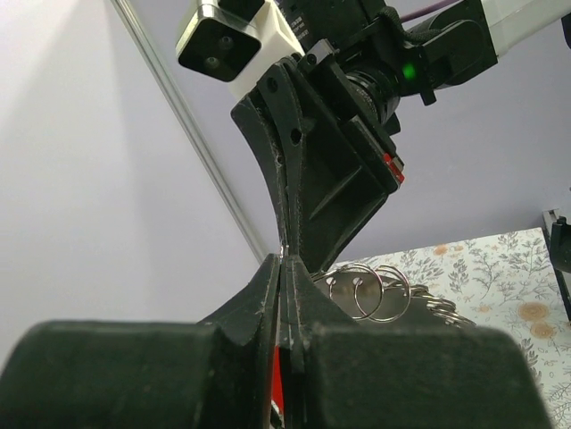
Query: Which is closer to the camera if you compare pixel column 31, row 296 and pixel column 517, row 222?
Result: pixel column 31, row 296
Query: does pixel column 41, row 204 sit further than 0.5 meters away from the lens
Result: yes
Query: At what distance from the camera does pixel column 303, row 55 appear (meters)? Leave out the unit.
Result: 0.201
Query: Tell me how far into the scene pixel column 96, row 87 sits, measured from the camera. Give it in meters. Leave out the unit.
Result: 0.776
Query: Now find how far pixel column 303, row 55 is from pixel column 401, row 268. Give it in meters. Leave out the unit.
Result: 0.649
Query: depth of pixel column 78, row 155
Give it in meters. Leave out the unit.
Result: 0.710
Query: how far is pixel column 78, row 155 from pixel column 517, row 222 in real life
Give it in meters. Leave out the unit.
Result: 0.942
